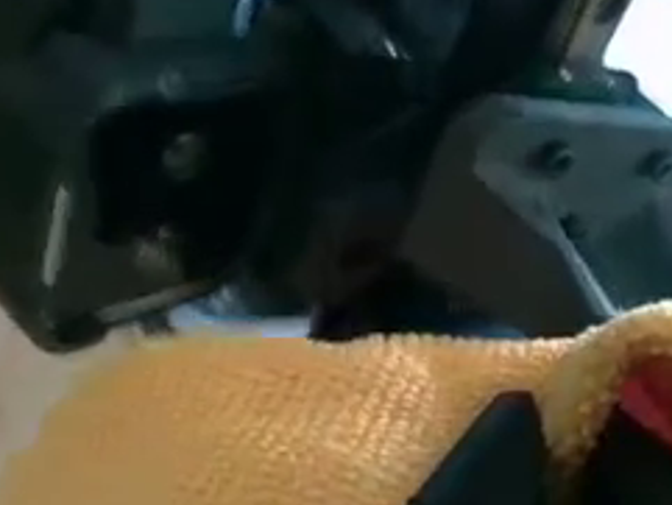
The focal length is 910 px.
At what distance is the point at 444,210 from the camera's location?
0.454 ft

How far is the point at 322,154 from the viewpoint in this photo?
15.2 centimetres

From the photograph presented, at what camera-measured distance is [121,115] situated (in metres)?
0.133

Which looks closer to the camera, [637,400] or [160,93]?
[637,400]

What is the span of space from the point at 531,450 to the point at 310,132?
0.265 ft

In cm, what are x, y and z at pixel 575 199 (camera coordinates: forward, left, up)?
(13.3, -3.7, 0.8)

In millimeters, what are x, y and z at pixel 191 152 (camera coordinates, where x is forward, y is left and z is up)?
(146, 22, 16)

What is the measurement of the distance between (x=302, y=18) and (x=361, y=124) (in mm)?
19

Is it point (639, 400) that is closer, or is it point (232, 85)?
point (639, 400)

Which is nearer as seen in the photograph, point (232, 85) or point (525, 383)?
point (525, 383)

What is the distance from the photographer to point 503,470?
0.079 metres

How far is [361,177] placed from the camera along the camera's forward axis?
0.498 feet

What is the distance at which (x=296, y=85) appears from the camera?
0.489 ft

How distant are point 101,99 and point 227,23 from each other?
2.4cm

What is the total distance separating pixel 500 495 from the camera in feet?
0.243

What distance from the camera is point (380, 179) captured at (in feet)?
0.495

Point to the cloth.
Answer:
(249, 464)

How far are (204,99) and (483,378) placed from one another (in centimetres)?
6.9
